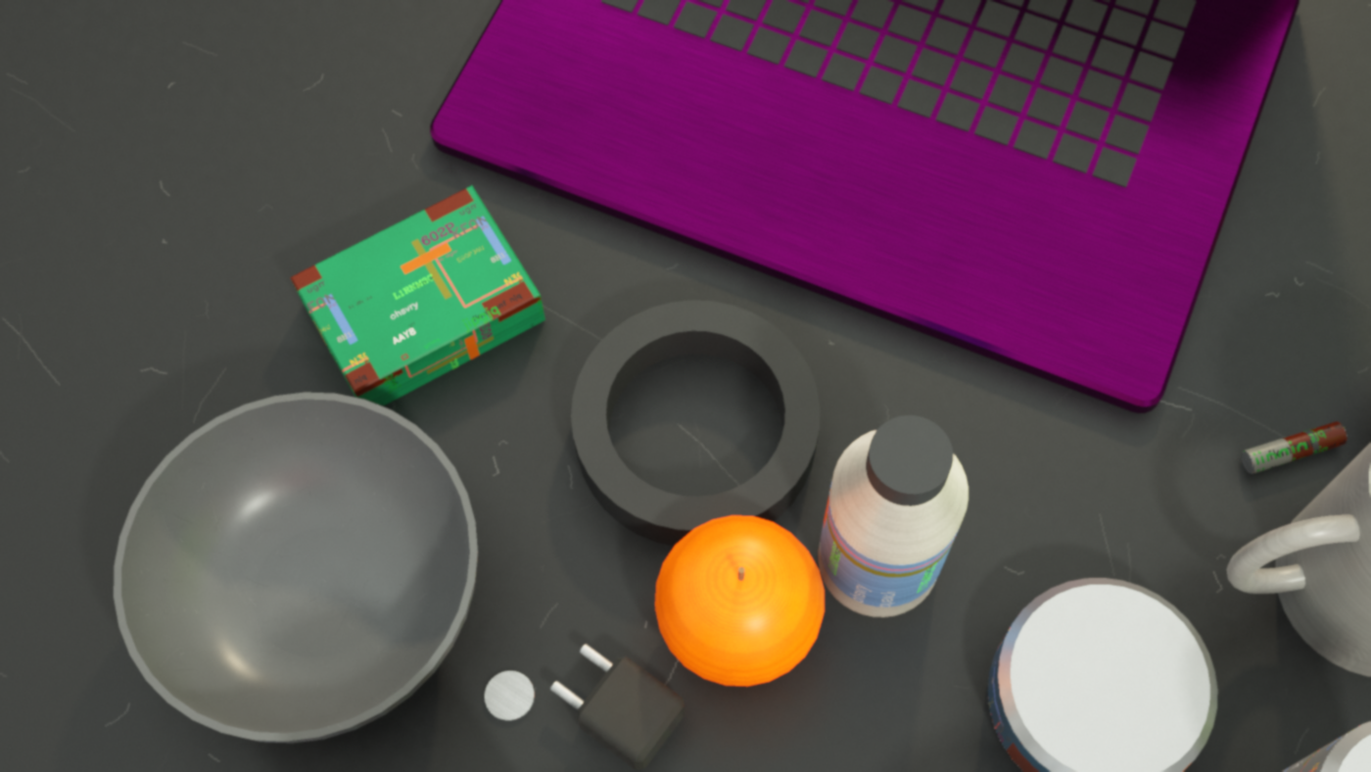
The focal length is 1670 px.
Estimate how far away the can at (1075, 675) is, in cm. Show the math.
Real size ≈ 8.7 cm
Endpoints: (989, 675), (1214, 675)
Apparent size = 1214 − 989 = 225 px
Depth = focal length × real size ÷ apparent size = 1670 × 8.7 ÷ 225 = 64.6 cm
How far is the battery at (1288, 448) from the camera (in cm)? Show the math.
Real size ≈ 4.7 cm
Endpoints: (1243, 463), (1344, 431)
Apparent size = √((1344 − 1243)² + (463 − 431)²) = 106 px
Depth = focal length × real size ÷ apparent size = 1670 × 4.7 ÷ 106 = 74.0 cm
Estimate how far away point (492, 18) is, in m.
0.803
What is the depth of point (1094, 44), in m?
0.792
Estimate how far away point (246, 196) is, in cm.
77.8
